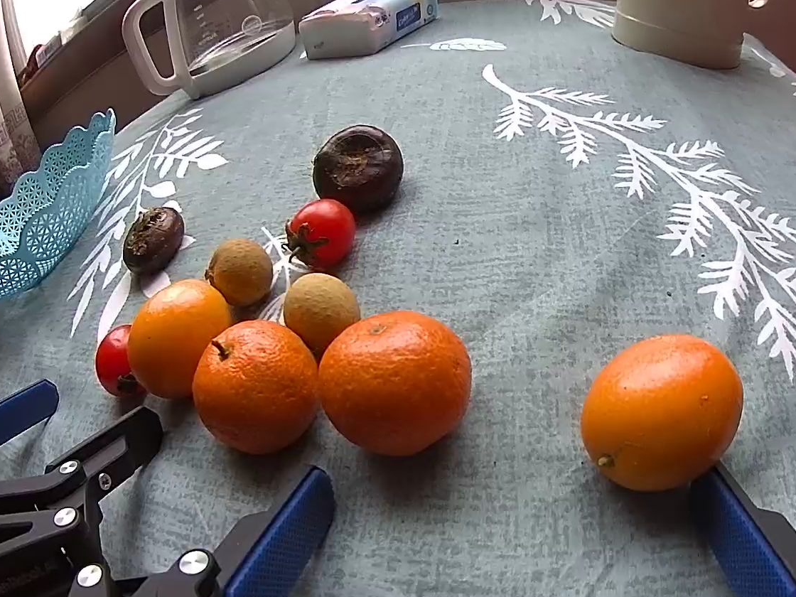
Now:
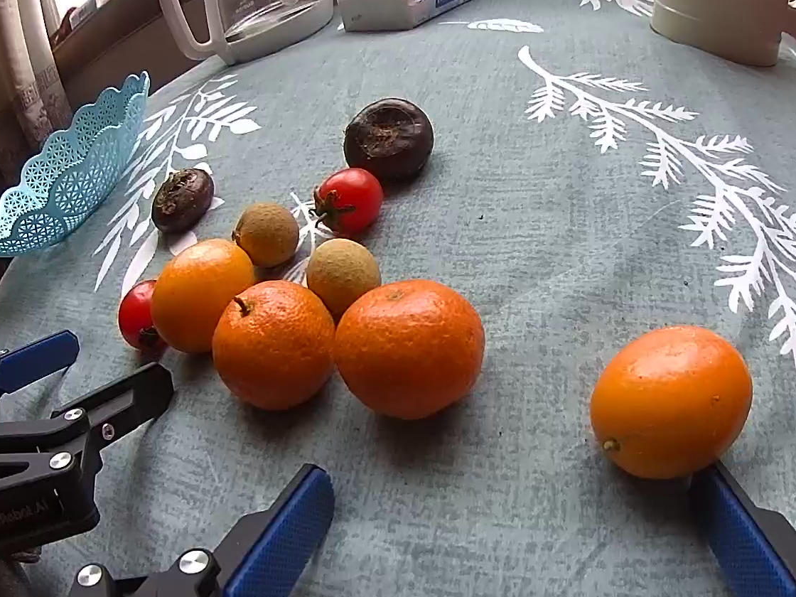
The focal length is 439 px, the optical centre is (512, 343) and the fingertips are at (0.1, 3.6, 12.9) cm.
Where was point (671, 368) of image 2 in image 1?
[656, 375]
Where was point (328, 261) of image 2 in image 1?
[306, 297]
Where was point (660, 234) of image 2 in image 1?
[639, 246]
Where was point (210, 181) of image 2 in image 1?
[179, 219]
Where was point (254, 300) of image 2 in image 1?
[233, 342]
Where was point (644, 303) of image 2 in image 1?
[629, 317]
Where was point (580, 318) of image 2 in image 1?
[565, 338]
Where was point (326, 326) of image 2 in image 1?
[308, 365]
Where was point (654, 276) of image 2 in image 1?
[636, 289]
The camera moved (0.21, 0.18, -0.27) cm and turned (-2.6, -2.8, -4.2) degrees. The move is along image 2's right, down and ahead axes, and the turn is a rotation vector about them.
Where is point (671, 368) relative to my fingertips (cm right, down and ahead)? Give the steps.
Match in image 1: (656, 375)
Lens distortion: small
Corrected for the turn = (656, 375) rotated by (2.6, 2.8, 4.2) degrees = (678, 367)
Parallax in x = 678 - 671 = 7 px, too small to triangulate
Depth by eye ≈ 9.3 cm
Right of the camera ≈ 3.6 cm
Down from the camera ≈ 0.6 cm
Offset = (right, down, depth) - fingertips = (3.6, 0.6, 9.3) - (0.1, 3.6, 12.9) = (3.5, -3.0, -3.6) cm
Between the fingers? no
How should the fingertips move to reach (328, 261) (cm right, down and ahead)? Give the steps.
Match in image 1: (306, 297)
Lens distortion: too large to triangulate
Depth by eye ≈ 12.9 cm
Right of the camera ≈ -5.8 cm
Down from the camera ≈ -2.6 cm
Offset = (right, down, depth) - fingertips = (-5.8, -2.6, 12.9) - (0.1, 3.6, 12.9) = (-5.9, -6.2, 0.0) cm
Between the fingers? no
